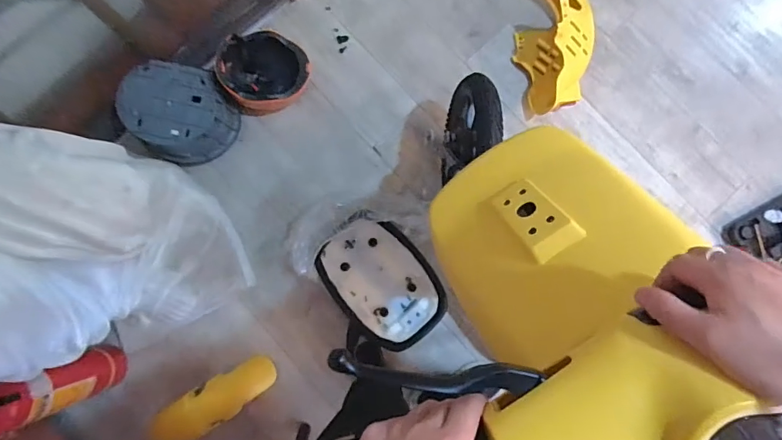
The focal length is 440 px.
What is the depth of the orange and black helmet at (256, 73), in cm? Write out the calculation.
Edges: (213, 70), (310, 70)
Actual span ≈ 28.2 cm
Span in pixels = 310 - 213 = 97 px
Distance from the camera = focal length * actual span / span in pixels = 440 * 28.2 / 97 = 127.9 cm
